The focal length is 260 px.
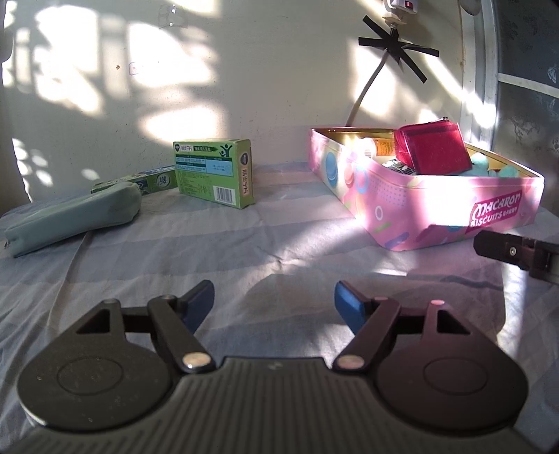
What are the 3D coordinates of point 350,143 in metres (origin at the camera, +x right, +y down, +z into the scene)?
(0.151, -0.160, 0.478)

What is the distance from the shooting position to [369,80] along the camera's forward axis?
451 millimetres

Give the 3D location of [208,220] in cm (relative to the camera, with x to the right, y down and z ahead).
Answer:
(-7.3, -0.4, 28.8)

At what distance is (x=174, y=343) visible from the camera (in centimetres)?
6.6

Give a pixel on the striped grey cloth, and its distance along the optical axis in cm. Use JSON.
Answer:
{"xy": [210, 244], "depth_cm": 24.5}

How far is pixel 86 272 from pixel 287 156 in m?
0.41

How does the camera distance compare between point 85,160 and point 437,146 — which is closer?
point 437,146

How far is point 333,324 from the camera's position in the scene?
157 mm

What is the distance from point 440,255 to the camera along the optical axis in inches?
8.23

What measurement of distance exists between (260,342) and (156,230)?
18.7 centimetres

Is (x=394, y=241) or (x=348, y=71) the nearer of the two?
(x=394, y=241)

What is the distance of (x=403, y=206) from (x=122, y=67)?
48.6 centimetres

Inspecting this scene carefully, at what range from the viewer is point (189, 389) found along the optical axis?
49mm

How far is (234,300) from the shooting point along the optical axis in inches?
7.09

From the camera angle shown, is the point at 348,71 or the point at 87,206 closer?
the point at 87,206

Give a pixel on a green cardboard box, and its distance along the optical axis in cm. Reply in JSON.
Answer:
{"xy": [215, 171], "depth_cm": 30.9}

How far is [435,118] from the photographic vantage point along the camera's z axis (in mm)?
522

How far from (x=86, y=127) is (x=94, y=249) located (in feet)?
0.99

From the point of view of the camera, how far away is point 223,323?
6.36 inches
